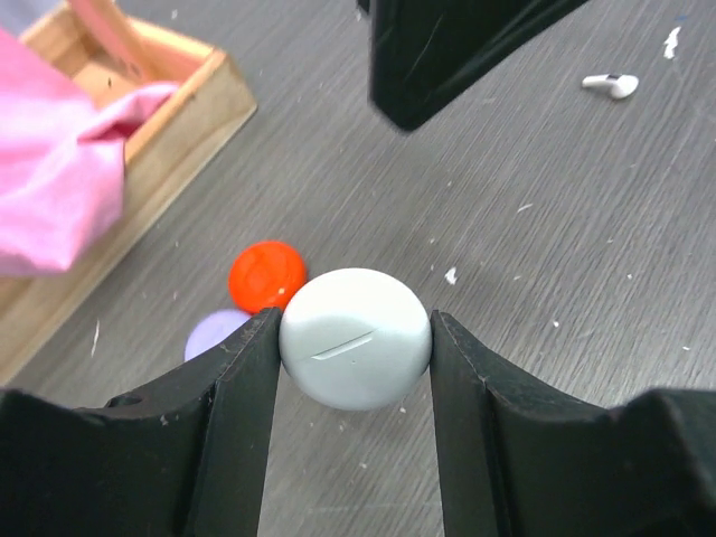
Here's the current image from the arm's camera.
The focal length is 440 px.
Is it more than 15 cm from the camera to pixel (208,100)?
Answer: Yes.
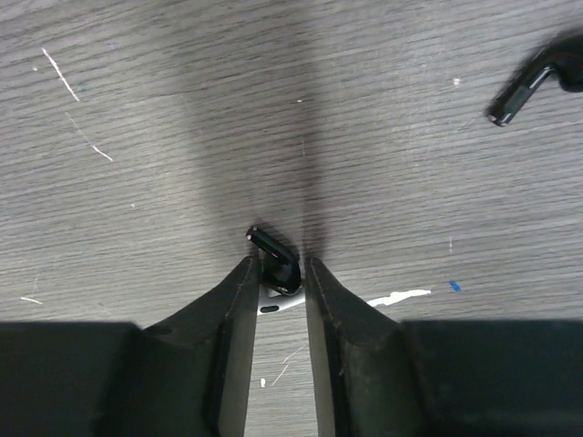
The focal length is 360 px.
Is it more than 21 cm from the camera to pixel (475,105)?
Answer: No.
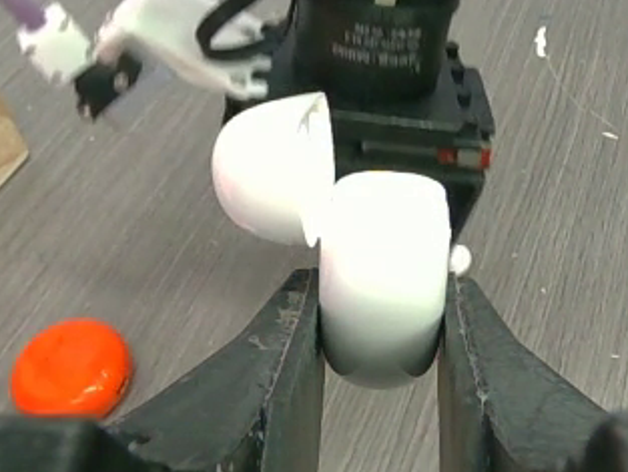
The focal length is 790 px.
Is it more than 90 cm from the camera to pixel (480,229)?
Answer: No.
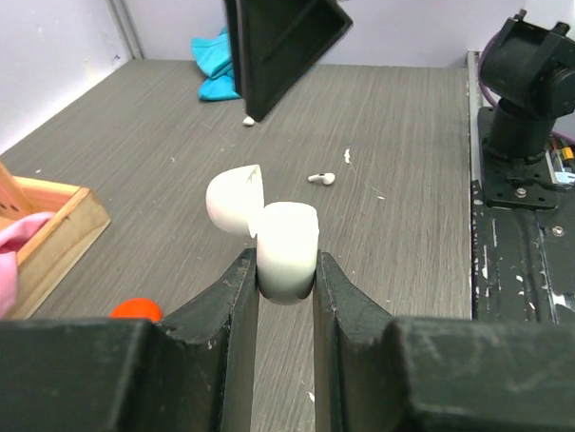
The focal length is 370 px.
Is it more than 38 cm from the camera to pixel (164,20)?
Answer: Yes.
